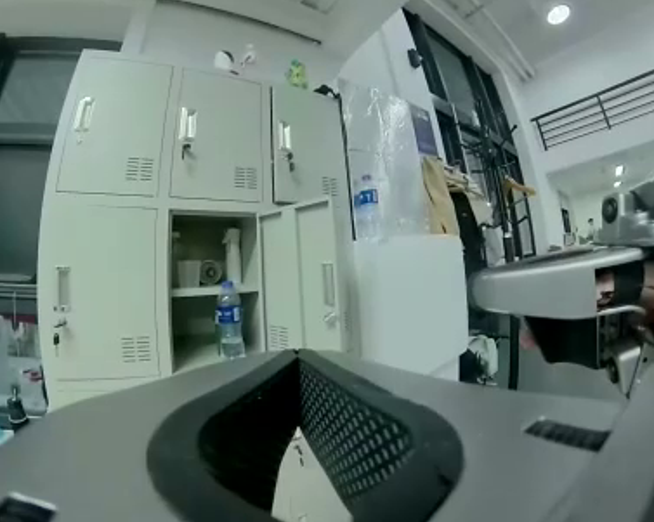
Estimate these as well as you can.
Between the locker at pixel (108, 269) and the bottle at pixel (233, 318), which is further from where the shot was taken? the bottle
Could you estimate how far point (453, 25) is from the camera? 3.006 m
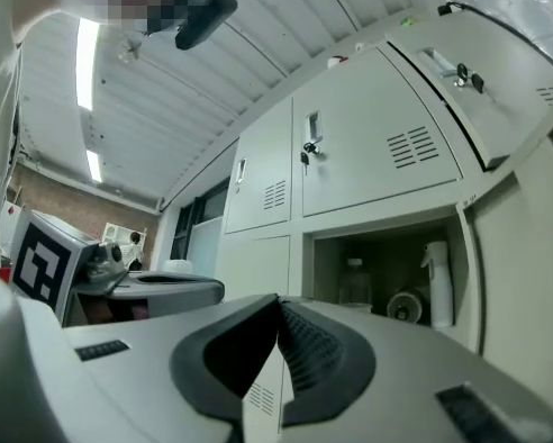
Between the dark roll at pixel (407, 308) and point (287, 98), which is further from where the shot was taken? point (287, 98)
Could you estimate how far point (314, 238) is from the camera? 0.314 m
